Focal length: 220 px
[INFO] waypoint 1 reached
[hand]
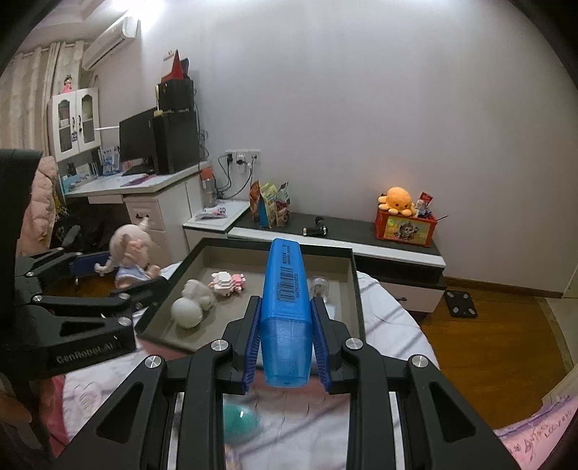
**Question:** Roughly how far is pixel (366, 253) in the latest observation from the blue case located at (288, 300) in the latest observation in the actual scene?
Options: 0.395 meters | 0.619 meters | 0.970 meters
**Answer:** 0.970 meters

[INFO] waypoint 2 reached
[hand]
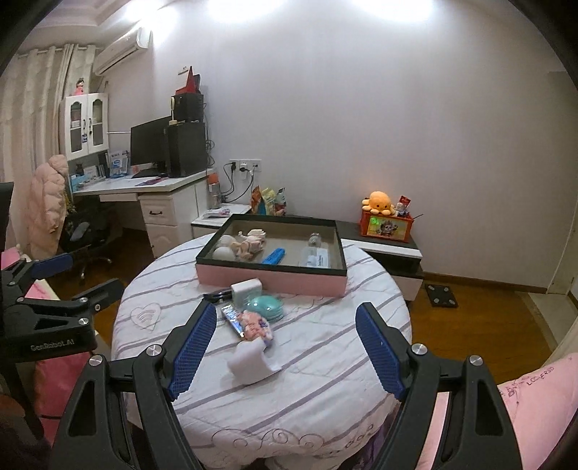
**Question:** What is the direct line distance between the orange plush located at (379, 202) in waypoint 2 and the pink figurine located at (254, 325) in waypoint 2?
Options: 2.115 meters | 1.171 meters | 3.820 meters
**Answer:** 1.171 meters

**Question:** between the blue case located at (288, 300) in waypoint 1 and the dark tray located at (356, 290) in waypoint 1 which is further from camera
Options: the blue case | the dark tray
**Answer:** the dark tray

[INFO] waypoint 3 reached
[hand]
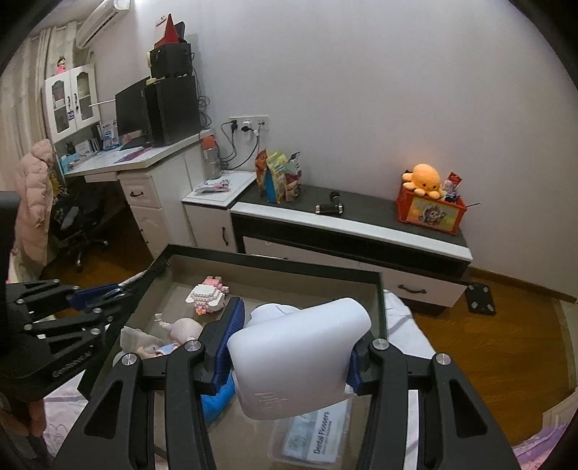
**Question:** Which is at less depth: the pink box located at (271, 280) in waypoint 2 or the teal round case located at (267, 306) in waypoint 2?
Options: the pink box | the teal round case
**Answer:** the teal round case

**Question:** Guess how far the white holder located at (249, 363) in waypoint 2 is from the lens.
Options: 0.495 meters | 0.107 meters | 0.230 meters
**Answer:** 0.230 meters

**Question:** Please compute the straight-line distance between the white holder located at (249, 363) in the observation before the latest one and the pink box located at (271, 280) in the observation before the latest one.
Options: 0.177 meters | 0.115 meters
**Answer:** 0.177 meters

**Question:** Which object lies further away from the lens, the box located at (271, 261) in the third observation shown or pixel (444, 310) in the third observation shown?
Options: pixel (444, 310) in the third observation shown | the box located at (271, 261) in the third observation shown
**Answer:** pixel (444, 310) in the third observation shown

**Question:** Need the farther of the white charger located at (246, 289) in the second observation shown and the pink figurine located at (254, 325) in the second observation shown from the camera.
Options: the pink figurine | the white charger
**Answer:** the white charger

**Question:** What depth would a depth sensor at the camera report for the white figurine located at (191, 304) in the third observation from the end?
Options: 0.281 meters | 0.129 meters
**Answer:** 0.281 meters

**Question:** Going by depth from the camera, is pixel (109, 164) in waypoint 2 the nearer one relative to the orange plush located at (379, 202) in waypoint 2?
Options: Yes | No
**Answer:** No

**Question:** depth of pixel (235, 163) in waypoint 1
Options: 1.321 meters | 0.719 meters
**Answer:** 1.321 meters

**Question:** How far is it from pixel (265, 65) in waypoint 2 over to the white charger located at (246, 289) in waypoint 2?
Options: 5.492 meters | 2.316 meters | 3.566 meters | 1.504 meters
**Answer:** 1.504 meters

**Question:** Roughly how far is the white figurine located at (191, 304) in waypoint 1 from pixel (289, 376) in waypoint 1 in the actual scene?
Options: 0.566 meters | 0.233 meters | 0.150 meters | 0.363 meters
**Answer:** 0.233 meters

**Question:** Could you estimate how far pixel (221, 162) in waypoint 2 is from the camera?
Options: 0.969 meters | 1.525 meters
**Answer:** 1.525 meters

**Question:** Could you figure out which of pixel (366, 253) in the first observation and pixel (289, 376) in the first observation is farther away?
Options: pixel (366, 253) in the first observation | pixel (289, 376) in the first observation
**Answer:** pixel (366, 253) in the first observation

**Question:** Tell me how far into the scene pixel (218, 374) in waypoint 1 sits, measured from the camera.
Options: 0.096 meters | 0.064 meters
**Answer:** 0.064 meters

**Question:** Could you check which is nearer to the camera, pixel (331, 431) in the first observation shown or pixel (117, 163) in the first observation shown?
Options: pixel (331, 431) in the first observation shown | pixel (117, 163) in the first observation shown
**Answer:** pixel (331, 431) in the first observation shown

